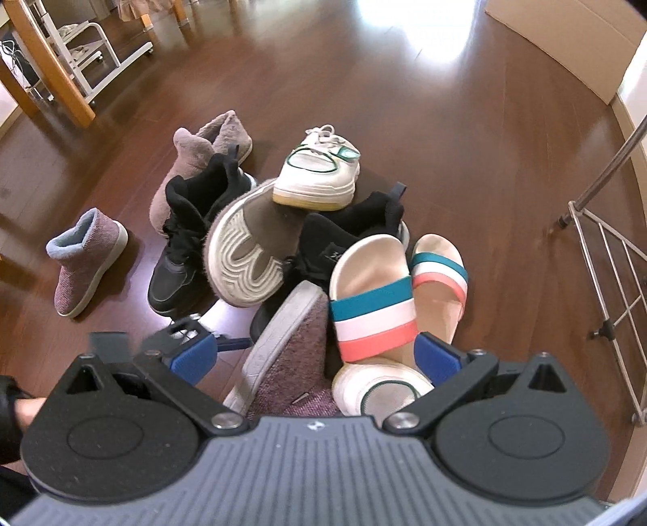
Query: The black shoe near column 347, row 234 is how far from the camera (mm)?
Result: 325 millimetres
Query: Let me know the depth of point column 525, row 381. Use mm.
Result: 63 millimetres
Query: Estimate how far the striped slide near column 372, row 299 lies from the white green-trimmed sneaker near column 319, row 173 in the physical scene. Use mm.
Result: 166 millimetres
